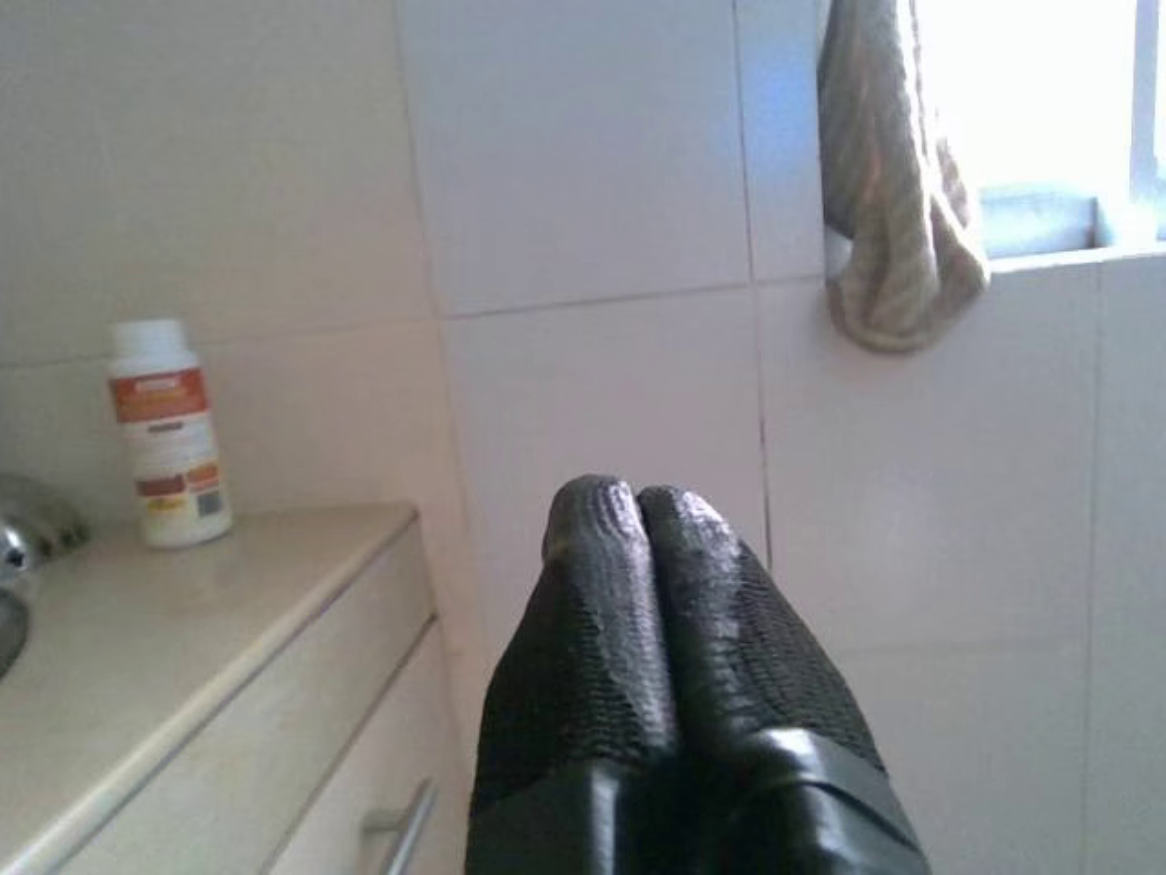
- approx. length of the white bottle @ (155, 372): 7.0 inches
